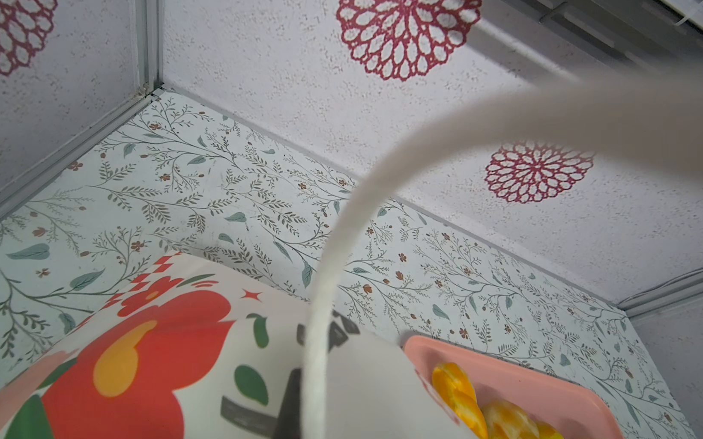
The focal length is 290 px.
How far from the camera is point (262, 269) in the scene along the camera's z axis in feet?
1.240

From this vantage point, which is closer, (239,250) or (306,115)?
(239,250)

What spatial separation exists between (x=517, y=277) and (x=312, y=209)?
1.521 feet

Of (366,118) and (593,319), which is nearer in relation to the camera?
(366,118)

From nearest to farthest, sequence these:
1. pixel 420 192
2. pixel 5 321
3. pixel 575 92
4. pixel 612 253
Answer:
pixel 575 92 < pixel 5 321 < pixel 420 192 < pixel 612 253

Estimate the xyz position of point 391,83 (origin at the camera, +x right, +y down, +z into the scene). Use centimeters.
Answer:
(6.5, -22.3, 52.0)

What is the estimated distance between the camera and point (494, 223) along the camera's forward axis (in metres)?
0.704

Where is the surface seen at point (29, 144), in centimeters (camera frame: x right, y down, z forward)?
(-43.6, -9.5, 33.0)

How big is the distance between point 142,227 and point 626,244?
3.011 ft

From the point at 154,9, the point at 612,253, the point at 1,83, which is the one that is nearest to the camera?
the point at 1,83

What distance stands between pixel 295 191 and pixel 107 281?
0.295 m

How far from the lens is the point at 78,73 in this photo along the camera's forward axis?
36.9cm

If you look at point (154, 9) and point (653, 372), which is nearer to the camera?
point (154, 9)

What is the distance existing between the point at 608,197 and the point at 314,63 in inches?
24.13

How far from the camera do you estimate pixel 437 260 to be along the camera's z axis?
56.5 cm

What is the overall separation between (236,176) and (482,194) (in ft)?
1.660

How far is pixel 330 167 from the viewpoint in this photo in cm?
58.4

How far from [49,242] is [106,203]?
72mm

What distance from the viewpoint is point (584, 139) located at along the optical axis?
0.248 feet

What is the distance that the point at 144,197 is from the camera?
1.158 feet

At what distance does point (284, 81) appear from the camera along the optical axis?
0.524 m

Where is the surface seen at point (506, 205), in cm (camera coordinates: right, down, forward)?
(32.3, -2.9, 67.0)

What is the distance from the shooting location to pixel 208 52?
0.497m
